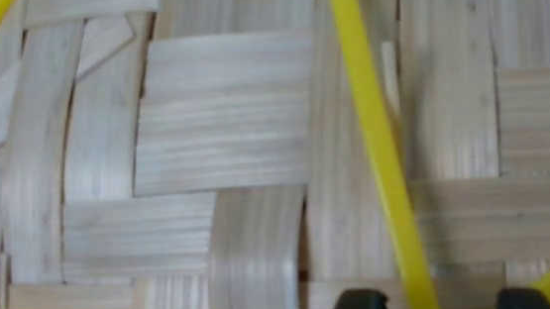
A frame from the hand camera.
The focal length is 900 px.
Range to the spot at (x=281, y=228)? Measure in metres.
It's about 0.134 meters away.
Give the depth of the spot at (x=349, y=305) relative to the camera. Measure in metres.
I'd say 0.110 meters.
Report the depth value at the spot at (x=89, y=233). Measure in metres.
I'd say 0.143 meters.
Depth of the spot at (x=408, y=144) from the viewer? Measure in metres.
I'd estimate 0.131 meters.
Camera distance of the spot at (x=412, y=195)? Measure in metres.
The spot at (x=412, y=195) sits about 0.129 meters away.
